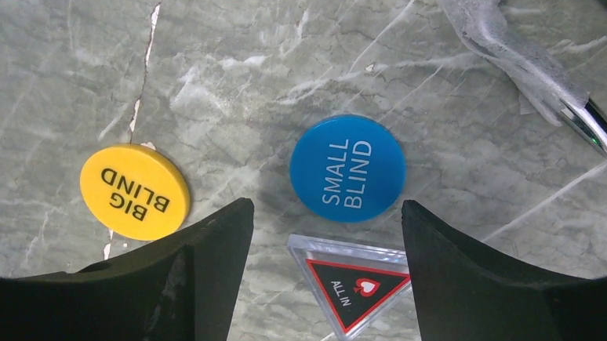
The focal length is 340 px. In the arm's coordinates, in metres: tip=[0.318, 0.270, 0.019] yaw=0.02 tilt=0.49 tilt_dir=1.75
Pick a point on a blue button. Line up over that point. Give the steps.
Blue button: pixel (347, 160)
Spot straight below the gripper: (326, 200)
Offset right in the picture ≈ 0.009 m
Offset up in the picture ≈ 0.020 m
Picture right, in the arm's axes = (cos(yaw), sin(yaw)) = (cos(0.02), sin(0.02)) = (1.000, 0.020)
Picture up, in the arm's axes = (-sin(yaw), cos(yaw)) = (-0.020, 1.000)
Move = offset right * picture right + offset up * picture up = 0.009 * (1.000, 0.020) + 0.020 * (-0.020, 1.000) = (0.009, 0.020) m
New position = tip + move = (0.318, 0.270) + (0.009, 0.020) = (0.327, 0.290) m
Length of the move = sqrt(0.009^2 + 0.020^2) = 0.022 m
Already lined up (within 0.02 m)? 0.022 >= 0.02, so no
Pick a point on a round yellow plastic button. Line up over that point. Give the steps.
Round yellow plastic button: pixel (135, 191)
Spot straight below the gripper: (326, 200)
Offset right in the picture ≈ -0.090 m
Offset up in the picture ≈ 0.002 m
Picture right, in the arm's axes = (cos(yaw), sin(yaw)) = (cos(0.02), sin(0.02)) = (1.000, 0.020)
Picture up, in the arm's axes = (-sin(yaw), cos(yaw)) = (-0.020, 1.000)
Move = offset right * picture right + offset up * picture up = -0.090 * (1.000, 0.020) + 0.002 * (-0.020, 1.000) = (-0.090, 0.000) m
New position = tip + move = (0.318, 0.270) + (-0.090, 0.000) = (0.228, 0.270) m
Length of the move = sqrt((-0.090)^2 + 0.000^2) = 0.090 m
Already lined up (within 0.02 m)? 0.090 >= 0.02, so no
